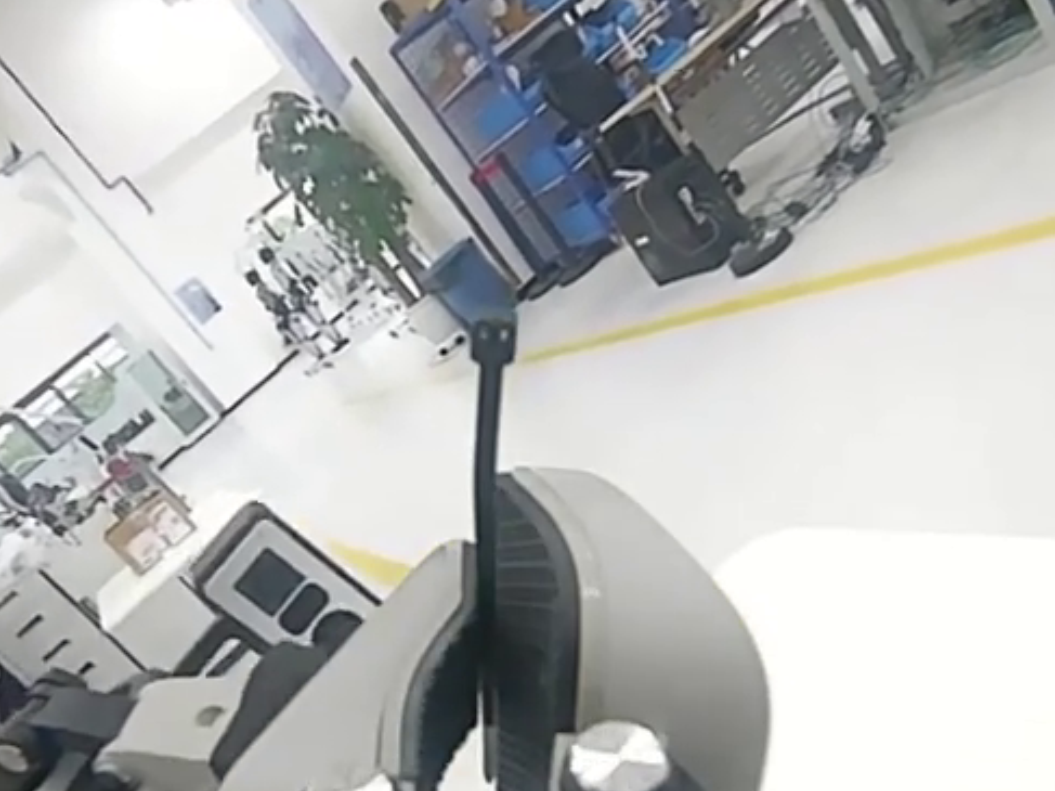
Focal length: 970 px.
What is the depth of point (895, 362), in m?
2.296
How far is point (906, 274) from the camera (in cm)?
264.0
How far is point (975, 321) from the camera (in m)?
2.194
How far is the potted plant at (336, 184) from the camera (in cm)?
534.8
